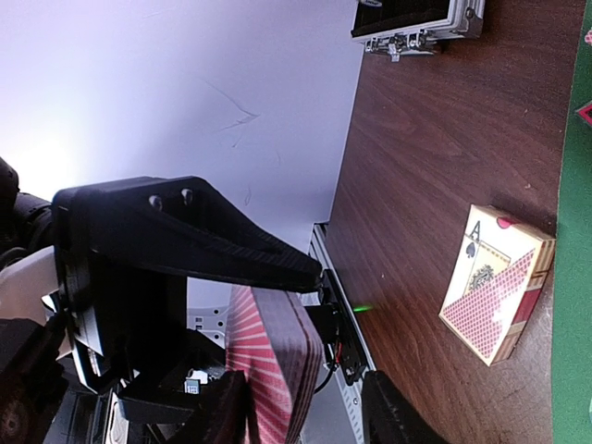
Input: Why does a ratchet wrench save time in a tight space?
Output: It can turn a fastener with short back-and-forth swings without being lifted off and reset.
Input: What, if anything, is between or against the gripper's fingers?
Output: A red and white striped item, perhaps a card box
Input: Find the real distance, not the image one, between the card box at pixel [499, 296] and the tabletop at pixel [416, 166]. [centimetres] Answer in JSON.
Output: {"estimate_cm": 16.5}
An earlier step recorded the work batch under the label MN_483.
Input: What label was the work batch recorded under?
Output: MN_483
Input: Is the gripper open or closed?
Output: The gripper is partly open, with its black fingers apart.
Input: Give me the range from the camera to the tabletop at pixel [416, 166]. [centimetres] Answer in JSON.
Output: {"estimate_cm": 29.5}
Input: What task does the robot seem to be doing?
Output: Handling playing cards at a table
